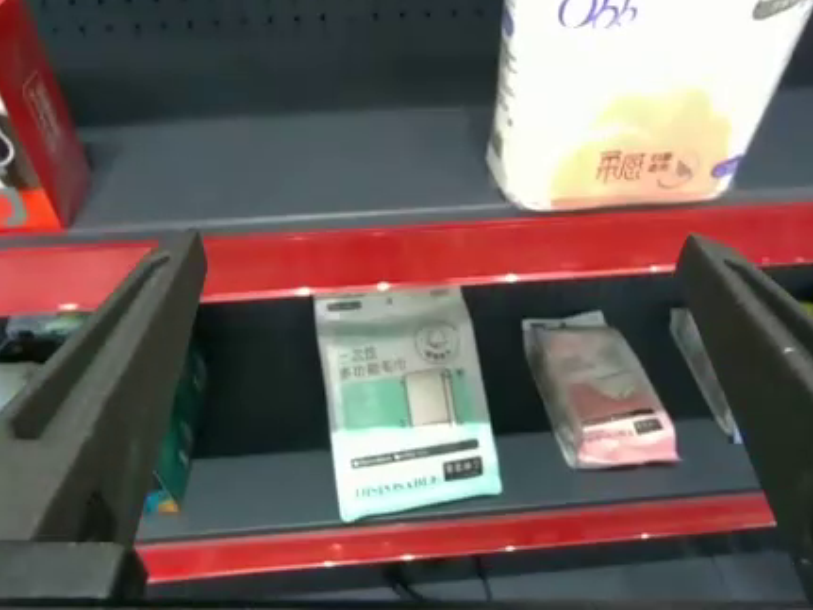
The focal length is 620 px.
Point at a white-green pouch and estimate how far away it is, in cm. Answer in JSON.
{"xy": [410, 427], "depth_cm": 63.1}
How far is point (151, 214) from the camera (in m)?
0.37
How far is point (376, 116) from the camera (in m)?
0.45
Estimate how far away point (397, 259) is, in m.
0.37
